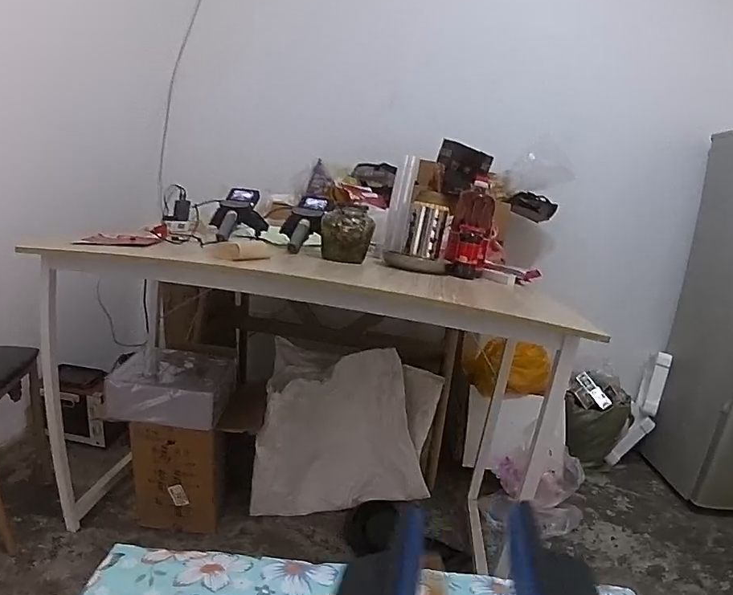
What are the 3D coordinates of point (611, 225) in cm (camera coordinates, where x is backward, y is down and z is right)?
(-198.8, -35.9, 105.1)

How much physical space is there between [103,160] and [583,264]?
2.097 metres

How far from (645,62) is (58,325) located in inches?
107.32

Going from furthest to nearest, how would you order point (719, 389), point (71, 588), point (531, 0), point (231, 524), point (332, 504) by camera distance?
point (531, 0)
point (719, 389)
point (332, 504)
point (231, 524)
point (71, 588)

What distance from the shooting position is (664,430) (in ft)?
6.039

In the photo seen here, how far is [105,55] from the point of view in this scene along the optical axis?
64.09 inches

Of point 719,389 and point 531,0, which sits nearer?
point 719,389

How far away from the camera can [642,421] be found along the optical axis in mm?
1857

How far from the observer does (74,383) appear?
1.506 metres

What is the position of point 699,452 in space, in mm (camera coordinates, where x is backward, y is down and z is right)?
(-1557, 567, 1303)

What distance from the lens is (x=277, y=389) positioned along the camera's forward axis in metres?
1.243

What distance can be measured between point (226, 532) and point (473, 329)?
0.867 metres

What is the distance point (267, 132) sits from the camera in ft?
6.917

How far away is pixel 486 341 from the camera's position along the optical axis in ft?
6.154

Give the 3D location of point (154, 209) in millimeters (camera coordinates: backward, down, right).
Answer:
(-2227, -458, -1026)

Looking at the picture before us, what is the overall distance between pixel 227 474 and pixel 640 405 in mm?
1708

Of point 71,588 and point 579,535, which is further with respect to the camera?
point 579,535

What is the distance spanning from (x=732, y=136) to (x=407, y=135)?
144.1cm

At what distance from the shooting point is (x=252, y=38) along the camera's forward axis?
2079 millimetres

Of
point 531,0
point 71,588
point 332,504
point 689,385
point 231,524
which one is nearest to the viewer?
point 71,588

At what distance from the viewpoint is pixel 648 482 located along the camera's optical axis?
173.2cm

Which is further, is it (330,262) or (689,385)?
(689,385)

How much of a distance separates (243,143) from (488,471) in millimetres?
1718
